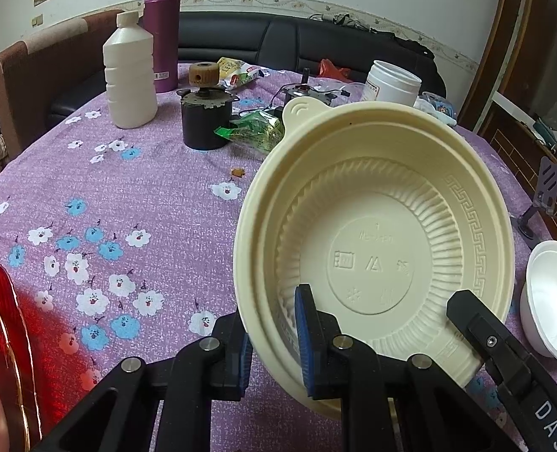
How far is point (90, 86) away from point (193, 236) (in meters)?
1.374

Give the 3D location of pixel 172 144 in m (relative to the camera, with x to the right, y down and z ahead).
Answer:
(-0.123, -0.095, 0.275)

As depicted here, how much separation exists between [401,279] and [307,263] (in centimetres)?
5.8

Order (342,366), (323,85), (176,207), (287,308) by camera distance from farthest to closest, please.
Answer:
1. (323,85)
2. (176,207)
3. (287,308)
4. (342,366)

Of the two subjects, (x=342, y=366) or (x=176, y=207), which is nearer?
(x=342, y=366)

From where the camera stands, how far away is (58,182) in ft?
0.666

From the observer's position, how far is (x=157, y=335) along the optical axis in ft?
0.466

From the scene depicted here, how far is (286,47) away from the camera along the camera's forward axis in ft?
3.552

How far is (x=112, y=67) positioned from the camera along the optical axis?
22.6 cm

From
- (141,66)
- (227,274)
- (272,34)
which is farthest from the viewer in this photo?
(272,34)

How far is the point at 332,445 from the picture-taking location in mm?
112

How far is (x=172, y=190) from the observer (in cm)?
22.5

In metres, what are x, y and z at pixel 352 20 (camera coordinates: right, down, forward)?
(0.420, -1.160, 1.089)

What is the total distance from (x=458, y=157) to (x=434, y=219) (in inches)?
1.67

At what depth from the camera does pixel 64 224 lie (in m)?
0.175

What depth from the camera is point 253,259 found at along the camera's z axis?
0.302ft

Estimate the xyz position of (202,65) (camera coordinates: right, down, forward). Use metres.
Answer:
(-0.081, -0.172, 0.233)

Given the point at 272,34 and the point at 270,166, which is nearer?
the point at 270,166

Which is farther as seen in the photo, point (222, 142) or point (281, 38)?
point (281, 38)

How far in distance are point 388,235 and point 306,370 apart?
97 mm

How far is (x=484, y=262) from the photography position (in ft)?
0.377

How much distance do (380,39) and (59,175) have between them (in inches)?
60.01

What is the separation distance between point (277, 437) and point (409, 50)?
5.356 feet
